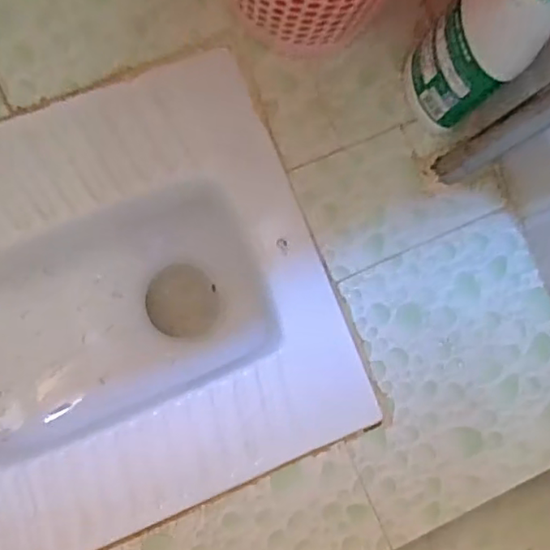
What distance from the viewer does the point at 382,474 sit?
0.61 meters

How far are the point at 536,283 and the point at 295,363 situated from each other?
28.7 centimetres

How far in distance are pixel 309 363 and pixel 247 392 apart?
0.07 meters

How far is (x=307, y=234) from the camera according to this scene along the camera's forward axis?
0.64 metres

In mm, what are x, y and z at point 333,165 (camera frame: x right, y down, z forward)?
(60, -108, 651)

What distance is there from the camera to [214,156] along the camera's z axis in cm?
64.6

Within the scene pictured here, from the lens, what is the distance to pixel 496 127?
588 mm

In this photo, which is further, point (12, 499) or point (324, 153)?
point (324, 153)

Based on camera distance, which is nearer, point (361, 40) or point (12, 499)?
point (12, 499)

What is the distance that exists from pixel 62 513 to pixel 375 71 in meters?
0.56

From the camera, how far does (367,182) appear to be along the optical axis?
2.143 ft

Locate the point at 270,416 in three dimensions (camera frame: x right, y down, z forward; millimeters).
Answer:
(-5, 153, 602)

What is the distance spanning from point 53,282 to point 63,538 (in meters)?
0.29

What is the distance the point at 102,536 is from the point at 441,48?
1.894ft

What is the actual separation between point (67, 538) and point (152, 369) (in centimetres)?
22.4

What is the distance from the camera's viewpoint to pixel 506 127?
57.0 centimetres

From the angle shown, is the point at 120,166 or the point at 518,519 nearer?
the point at 120,166

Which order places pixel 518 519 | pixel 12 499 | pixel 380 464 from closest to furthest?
pixel 12 499 → pixel 380 464 → pixel 518 519

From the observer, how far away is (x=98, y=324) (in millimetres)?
710

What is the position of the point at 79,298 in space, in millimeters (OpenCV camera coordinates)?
(-236, 32, 703)

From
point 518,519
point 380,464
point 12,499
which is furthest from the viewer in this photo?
point 518,519

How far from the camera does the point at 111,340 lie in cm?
69.7

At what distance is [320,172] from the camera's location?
0.65 meters
